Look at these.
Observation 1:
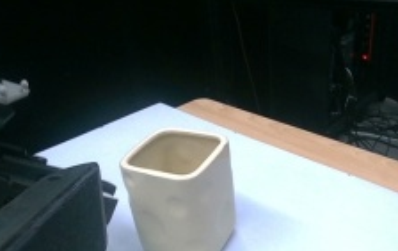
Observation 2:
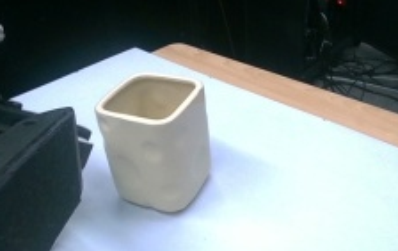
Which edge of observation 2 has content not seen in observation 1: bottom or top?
bottom
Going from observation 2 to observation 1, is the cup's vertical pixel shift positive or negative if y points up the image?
negative
